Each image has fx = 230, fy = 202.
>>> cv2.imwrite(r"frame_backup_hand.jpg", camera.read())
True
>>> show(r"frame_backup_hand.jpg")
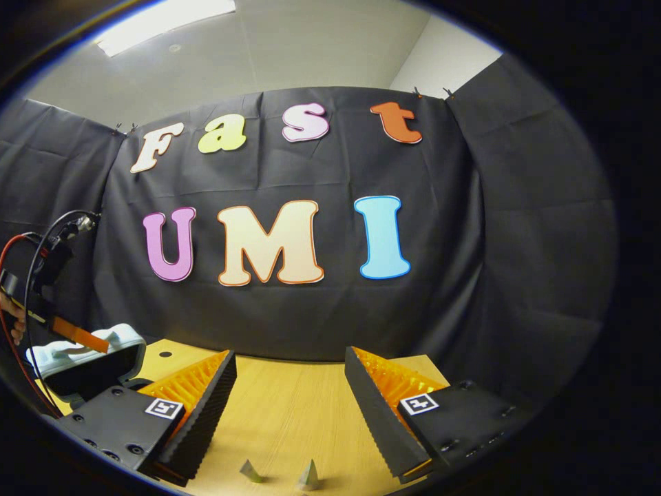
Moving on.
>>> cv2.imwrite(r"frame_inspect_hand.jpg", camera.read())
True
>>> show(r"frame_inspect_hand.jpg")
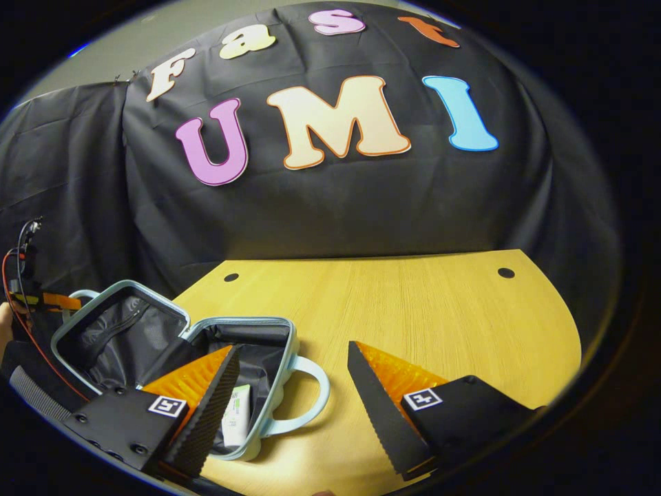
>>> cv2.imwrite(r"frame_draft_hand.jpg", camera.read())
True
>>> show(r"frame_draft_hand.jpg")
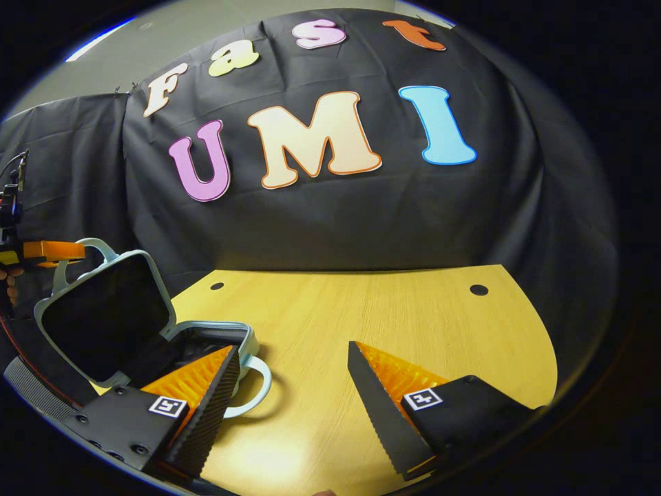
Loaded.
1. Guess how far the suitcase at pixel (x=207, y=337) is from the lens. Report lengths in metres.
0.38 m
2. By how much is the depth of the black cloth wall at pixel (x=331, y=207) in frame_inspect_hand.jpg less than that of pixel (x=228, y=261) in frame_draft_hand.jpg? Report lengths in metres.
0.14 m
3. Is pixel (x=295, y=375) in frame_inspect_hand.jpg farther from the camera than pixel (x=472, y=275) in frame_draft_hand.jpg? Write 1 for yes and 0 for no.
0
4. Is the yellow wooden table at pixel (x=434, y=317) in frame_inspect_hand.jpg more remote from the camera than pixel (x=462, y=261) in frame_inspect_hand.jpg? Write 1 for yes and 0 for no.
0
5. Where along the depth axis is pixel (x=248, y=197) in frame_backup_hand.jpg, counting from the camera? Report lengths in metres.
0.69 m
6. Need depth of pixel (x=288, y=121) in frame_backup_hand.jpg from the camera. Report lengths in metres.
0.74 m
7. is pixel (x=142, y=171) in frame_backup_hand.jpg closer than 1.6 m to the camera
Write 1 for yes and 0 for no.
1
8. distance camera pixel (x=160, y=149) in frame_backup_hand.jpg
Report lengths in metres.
0.70 m
